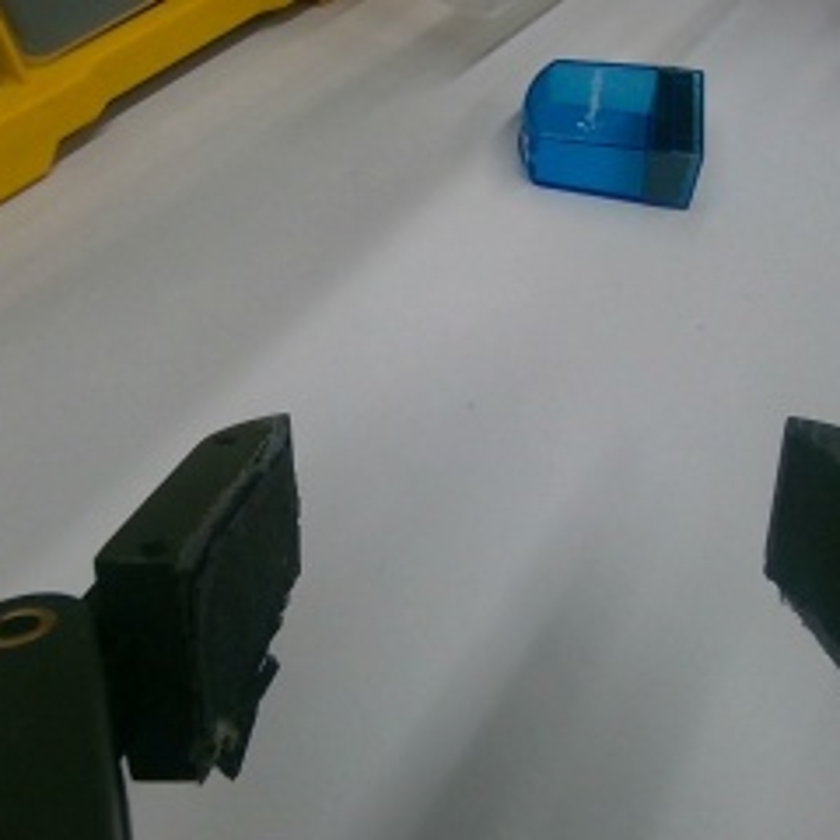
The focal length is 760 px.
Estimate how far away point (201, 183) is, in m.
0.255
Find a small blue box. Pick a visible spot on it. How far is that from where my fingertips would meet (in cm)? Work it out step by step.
Where the fingertips would meet: at (534, 470), depth ≈ 11.4 cm
Small blue box: at (614, 113), depth ≈ 25.2 cm
Forward = object depth - fingertip depth = 25.2 - 11.4 = 13.8 cm
Right of the fingertips ≈ 3.9 cm
Down from the fingertips ≈ -10.9 cm
Straight-line distance = √(forward² + right² + down²) = √(13.8² + 3.9² + (-10.9)²) = 18.0 cm
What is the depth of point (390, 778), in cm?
15.5
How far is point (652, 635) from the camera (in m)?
0.173
